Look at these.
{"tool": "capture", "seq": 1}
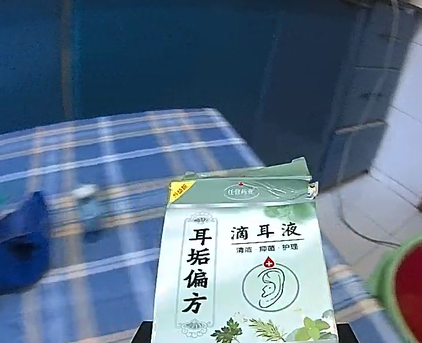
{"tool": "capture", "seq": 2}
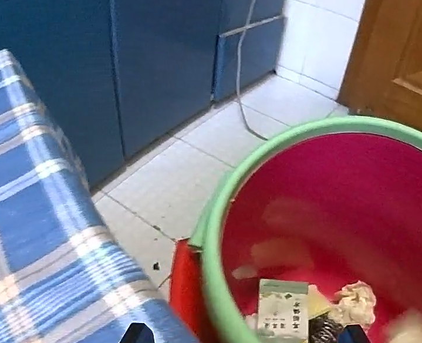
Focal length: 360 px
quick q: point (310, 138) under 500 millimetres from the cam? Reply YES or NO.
YES

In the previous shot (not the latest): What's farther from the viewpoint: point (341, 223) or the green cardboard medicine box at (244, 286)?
Point (341, 223)

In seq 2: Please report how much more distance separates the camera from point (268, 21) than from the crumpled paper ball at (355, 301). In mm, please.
820 millimetres

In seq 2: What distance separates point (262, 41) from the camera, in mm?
1245 millimetres

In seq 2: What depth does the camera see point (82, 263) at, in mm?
163 millimetres

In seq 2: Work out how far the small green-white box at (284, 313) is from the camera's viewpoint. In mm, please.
365 millimetres

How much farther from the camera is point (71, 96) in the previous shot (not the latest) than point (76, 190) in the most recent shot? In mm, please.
393 millimetres

